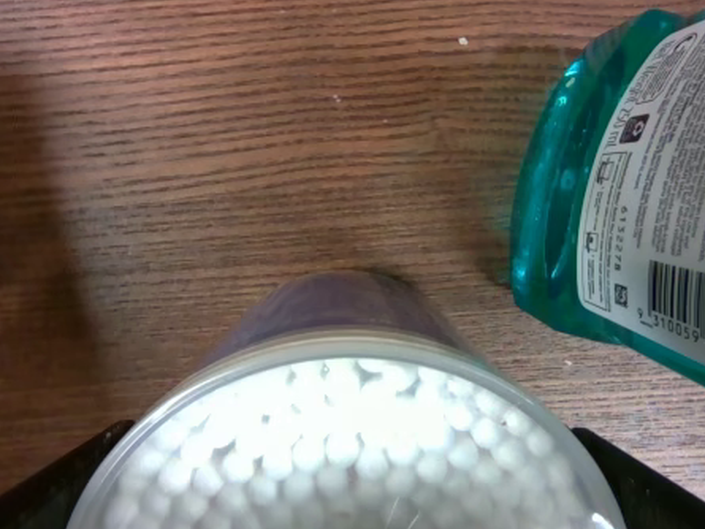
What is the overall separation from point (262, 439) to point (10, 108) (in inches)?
4.70

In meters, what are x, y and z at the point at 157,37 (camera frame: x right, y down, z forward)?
(-0.051, -0.060, 0.134)

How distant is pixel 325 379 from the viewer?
0.229ft

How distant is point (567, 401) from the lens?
15.6 centimetres

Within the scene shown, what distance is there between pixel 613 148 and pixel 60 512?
10.5 cm

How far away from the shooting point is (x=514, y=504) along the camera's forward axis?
7.5cm

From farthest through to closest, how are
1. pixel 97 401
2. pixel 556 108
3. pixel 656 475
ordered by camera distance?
1. pixel 97 401
2. pixel 556 108
3. pixel 656 475

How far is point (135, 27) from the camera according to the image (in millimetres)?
134

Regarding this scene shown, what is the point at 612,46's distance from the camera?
0.378 feet

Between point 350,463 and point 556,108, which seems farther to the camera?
point 556,108

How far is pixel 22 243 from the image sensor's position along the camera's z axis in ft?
0.460

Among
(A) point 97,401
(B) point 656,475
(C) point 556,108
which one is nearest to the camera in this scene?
(B) point 656,475

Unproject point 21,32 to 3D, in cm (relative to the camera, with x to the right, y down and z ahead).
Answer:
(-8.5, -6.0, 13.3)

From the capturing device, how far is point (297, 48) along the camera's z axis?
0.449ft

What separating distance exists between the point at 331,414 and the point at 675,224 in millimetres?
56

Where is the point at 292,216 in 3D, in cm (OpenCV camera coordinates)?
(-1.7, -1.3, 14.3)

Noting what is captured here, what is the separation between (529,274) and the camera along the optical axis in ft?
0.405

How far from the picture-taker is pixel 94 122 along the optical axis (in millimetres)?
137

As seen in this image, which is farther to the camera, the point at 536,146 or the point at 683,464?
the point at 683,464

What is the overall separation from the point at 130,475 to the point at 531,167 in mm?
111

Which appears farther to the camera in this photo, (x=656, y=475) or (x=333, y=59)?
(x=333, y=59)

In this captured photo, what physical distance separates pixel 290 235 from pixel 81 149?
0.197 ft

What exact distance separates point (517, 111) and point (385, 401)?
4.07 inches
